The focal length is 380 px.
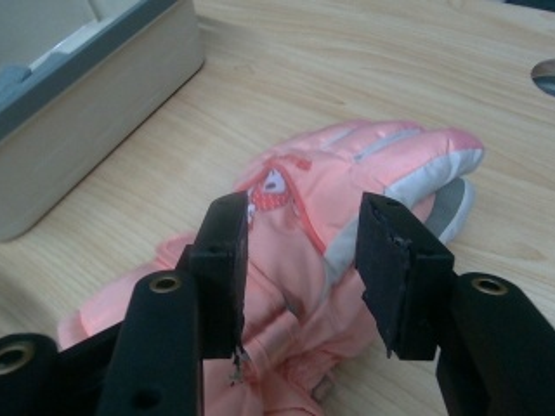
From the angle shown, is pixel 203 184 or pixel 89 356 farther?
pixel 203 184

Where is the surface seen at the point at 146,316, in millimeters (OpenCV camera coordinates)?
(-21, 18, 60)

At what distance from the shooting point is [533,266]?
0.740 ft

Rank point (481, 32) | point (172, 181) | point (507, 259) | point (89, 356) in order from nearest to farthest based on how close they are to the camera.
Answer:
point (89, 356)
point (507, 259)
point (172, 181)
point (481, 32)

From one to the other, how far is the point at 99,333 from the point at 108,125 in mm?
260

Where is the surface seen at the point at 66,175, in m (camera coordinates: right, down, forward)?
(-0.159, -0.024, 0.278)

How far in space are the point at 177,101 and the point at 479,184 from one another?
25.2cm

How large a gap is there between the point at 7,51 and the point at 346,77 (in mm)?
332

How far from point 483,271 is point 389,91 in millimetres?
164

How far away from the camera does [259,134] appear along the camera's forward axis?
0.997 ft

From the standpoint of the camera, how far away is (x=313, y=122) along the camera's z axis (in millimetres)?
305

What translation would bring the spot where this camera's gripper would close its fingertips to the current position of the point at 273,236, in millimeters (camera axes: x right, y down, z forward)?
(-7, 6, 49)

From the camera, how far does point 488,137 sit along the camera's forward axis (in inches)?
11.01

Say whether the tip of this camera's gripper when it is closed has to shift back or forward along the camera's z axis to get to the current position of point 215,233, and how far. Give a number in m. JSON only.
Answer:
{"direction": "back", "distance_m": 0.032}

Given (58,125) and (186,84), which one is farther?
(186,84)

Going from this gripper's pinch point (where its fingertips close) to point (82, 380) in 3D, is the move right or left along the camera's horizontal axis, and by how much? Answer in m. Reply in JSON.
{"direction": "left", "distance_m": 0.037}

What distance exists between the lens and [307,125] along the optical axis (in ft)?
0.997

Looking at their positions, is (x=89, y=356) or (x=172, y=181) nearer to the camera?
(x=89, y=356)

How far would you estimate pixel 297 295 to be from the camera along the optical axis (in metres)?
0.151

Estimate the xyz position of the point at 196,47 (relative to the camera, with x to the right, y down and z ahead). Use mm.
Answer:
(-72, -144, 334)

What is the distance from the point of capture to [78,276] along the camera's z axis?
0.822ft

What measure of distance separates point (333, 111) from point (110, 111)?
6.93 inches

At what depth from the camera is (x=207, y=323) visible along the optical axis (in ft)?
0.247

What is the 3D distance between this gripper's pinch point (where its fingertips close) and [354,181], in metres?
0.063

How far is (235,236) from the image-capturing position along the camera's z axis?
0.079 metres

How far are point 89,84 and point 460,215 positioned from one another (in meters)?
0.250

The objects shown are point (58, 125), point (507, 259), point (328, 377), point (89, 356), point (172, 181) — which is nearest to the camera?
point (89, 356)
